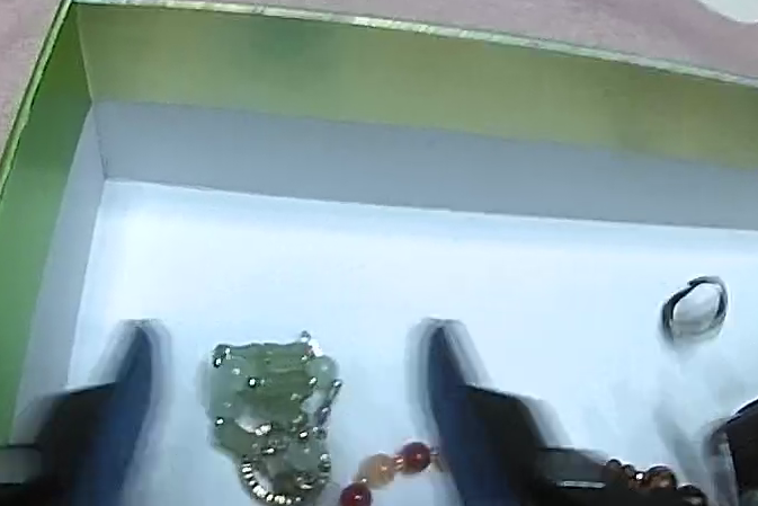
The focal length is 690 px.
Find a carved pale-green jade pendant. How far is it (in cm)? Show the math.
Position in the image: (270, 415)
Edge pixels: (210, 433), (329, 417)
Apparent size = sqrt((329 - 210)^2 + (433 - 417)^2) = 120 px
Physical size: about 2.9 cm
Distance = focal length * physical size / apparent size = 690 * 2.9 / 120 = 16.7 cm
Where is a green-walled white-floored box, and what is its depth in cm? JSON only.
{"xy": [513, 77], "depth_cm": 15.7}
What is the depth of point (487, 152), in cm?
18.0
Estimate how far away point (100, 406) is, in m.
0.096
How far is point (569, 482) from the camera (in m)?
0.076
